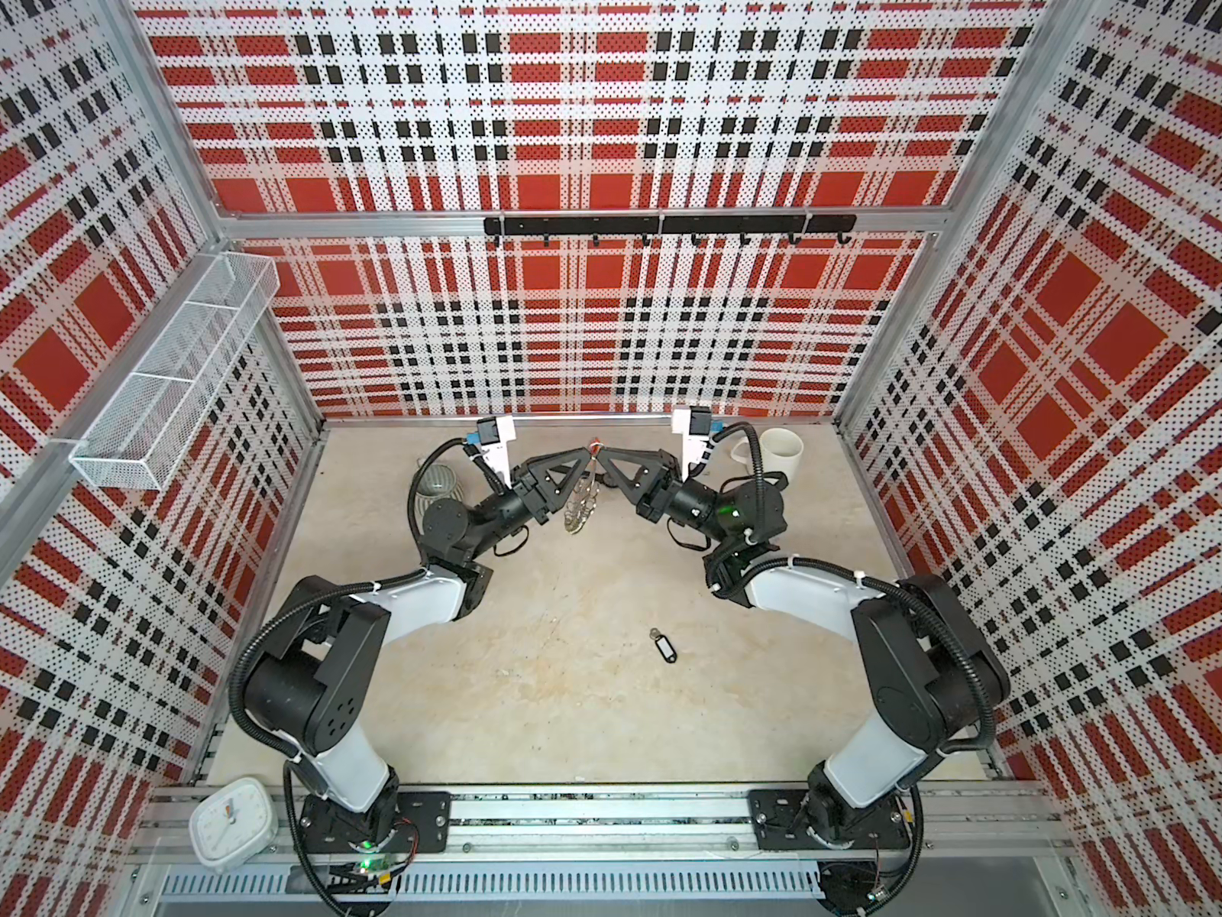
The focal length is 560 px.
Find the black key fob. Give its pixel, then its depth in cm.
(661, 642), 90.9 cm
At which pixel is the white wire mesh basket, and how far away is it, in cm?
(227, 306), 82.2 cm
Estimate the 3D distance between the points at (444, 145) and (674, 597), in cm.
81.4
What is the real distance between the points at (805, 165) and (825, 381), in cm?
48.4
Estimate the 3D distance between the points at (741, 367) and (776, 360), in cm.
7.1
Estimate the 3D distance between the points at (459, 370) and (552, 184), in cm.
45.1
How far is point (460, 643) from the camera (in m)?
0.915
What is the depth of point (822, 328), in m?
1.116
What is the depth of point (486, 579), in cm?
72.1
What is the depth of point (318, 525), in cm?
108.8
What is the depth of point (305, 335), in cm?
112.0
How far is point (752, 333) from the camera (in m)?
1.140
